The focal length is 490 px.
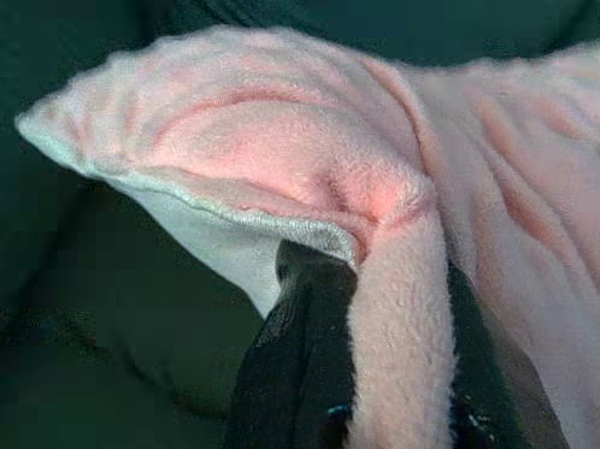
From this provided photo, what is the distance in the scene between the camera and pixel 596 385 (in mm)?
87

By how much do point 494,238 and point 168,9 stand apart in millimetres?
563

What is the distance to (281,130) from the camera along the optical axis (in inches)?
3.83

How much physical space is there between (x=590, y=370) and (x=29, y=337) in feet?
1.312

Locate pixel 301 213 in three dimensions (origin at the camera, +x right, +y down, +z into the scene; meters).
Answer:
(0.000, -0.002, 0.082)

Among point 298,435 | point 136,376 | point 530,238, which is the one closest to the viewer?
point 298,435

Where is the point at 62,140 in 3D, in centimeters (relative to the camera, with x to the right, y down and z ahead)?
(-7.4, -2.6, 15.7)

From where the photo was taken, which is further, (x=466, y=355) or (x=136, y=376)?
(x=136, y=376)

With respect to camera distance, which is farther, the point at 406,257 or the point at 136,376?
the point at 136,376

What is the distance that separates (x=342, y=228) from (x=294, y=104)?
0.039 metres

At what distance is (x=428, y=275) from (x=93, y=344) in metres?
0.387

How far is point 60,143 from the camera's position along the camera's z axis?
0.515 feet

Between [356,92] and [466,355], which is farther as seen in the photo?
[356,92]

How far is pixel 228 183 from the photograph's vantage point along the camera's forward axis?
9.8cm

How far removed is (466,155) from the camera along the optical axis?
11.6 cm

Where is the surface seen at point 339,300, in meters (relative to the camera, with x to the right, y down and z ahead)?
(0.006, 0.010, 0.068)

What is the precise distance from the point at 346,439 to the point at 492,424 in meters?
0.017

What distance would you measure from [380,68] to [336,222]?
0.072 metres

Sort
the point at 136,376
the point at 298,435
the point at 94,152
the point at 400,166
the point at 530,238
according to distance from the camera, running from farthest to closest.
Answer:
1. the point at 136,376
2. the point at 94,152
3. the point at 530,238
4. the point at 400,166
5. the point at 298,435

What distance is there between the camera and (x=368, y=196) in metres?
0.081

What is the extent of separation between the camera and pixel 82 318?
41.1 cm

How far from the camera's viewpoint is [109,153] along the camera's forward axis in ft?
0.447

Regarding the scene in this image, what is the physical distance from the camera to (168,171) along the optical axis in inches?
4.28
